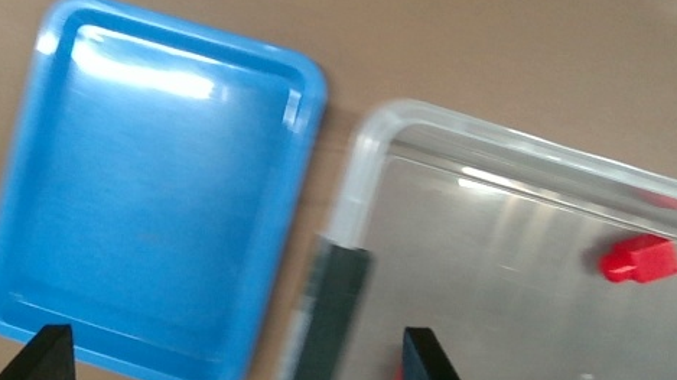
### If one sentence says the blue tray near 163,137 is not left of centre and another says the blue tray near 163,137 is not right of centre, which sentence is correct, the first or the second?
The second

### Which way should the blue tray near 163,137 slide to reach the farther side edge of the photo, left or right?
Right

